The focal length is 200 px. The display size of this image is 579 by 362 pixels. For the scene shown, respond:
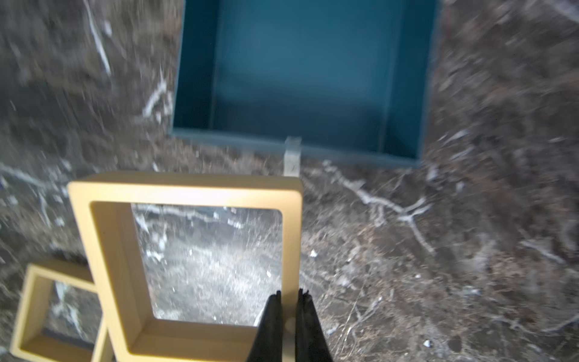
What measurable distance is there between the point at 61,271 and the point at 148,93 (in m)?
0.187

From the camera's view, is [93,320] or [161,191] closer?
[161,191]

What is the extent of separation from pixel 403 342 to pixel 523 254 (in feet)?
0.493

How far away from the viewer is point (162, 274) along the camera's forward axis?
21.5 centimetres

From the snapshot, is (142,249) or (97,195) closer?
(97,195)

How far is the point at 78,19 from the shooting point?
20.8 cm

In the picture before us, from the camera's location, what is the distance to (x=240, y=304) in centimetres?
21.4

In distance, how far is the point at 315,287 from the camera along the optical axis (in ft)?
0.699

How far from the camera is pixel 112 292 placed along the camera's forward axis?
8.6 cm

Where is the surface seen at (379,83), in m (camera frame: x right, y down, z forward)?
(0.094, -0.096, 0.203)

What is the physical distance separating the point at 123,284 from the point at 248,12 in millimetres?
236

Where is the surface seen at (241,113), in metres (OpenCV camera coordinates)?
(-0.046, -0.069, 0.207)

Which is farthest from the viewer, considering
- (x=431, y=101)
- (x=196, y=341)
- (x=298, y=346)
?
(x=431, y=101)

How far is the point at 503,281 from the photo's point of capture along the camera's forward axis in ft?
0.688

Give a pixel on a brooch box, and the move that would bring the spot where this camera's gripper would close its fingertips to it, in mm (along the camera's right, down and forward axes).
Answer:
[194,260], offset (-98, 22, 119)

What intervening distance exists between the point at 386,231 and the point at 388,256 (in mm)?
25

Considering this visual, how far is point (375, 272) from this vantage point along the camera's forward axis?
8.35 inches

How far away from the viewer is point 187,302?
21.5 cm
